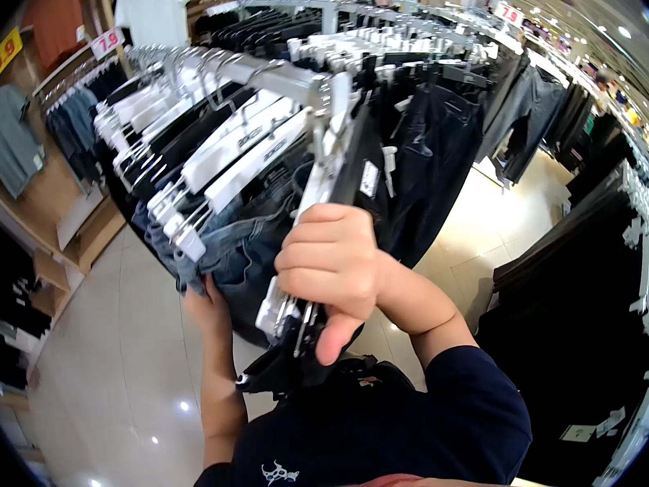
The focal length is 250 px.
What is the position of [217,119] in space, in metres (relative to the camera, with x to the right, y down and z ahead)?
(-0.144, -0.164, 0.282)

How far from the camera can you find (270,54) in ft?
1.504

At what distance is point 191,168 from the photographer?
0.241 metres

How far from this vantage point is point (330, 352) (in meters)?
0.135

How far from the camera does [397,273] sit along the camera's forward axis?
0.796ft

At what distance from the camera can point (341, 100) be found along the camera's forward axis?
0.158 m

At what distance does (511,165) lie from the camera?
4.745 ft

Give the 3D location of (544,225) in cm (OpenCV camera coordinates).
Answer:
(195.1, -12.7, 156.9)

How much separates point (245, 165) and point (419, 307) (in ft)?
0.813

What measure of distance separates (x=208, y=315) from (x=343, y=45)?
599 mm

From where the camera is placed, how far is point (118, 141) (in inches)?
11.86

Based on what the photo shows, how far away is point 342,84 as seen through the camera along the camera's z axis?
15.3 cm

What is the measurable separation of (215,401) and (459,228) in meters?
1.757

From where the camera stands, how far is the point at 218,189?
0.750 feet

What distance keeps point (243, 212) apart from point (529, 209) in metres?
2.368

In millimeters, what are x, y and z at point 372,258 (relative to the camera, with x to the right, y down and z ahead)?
(32, 10, 163)
